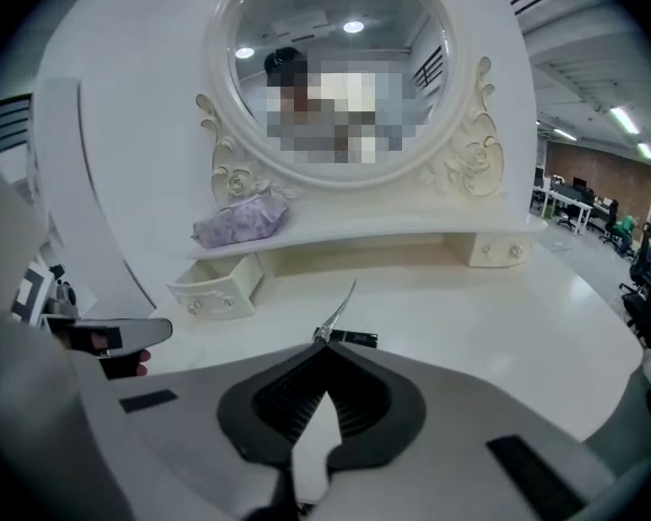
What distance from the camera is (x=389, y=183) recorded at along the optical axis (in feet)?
0.99

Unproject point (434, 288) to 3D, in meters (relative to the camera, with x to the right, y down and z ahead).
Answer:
(0.168, 0.044, 0.235)

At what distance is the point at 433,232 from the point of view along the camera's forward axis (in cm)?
22.6

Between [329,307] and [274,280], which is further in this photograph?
[274,280]

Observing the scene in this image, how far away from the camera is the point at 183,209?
16.32 inches

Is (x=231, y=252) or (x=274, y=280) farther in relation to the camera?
(x=274, y=280)

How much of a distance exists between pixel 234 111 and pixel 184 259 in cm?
51.4

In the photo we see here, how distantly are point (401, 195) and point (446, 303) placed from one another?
21.9 centimetres

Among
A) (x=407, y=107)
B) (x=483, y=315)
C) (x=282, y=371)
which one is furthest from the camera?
(x=407, y=107)

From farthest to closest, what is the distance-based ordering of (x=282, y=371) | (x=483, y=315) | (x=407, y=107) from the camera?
(x=407, y=107) > (x=483, y=315) > (x=282, y=371)

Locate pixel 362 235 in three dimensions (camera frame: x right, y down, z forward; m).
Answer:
(0.055, -0.037, 0.250)

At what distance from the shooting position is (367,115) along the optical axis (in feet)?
0.83

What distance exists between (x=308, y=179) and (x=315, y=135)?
0.289 ft

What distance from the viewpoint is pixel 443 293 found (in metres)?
0.22

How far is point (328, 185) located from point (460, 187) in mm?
274

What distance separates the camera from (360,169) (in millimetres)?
288

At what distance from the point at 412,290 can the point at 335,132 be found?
1.031 feet

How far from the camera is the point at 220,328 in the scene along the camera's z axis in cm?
23.9

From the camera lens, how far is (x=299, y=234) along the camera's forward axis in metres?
0.27

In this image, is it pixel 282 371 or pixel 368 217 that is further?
pixel 368 217

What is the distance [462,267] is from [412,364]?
0.919ft

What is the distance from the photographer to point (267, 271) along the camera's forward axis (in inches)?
13.00

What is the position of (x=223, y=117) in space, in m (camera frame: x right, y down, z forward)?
(-0.205, -0.284, 0.250)
